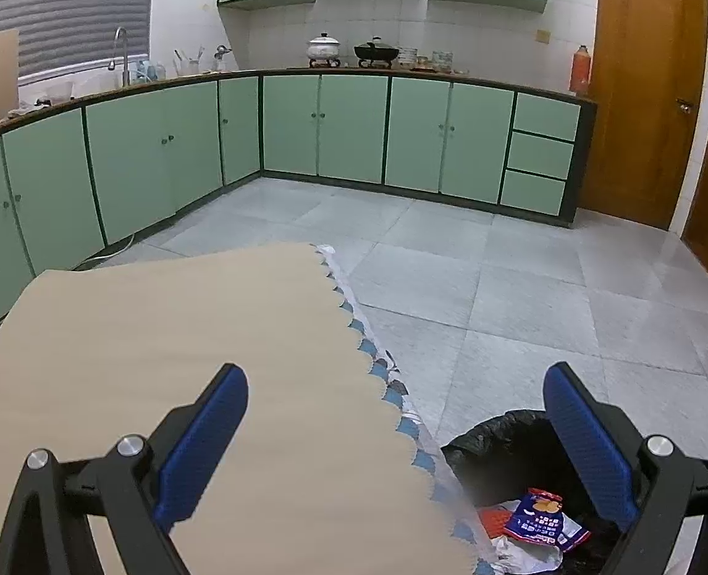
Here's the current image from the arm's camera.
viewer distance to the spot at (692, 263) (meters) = 1.7
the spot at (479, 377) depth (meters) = 1.1
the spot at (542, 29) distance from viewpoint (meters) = 1.9
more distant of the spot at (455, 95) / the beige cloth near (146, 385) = spot at (455, 95)
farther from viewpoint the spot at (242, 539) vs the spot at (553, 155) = spot at (553, 155)
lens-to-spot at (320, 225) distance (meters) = 2.0
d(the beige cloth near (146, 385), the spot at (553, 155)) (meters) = 2.2
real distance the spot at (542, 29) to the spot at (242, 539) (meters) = 2.9
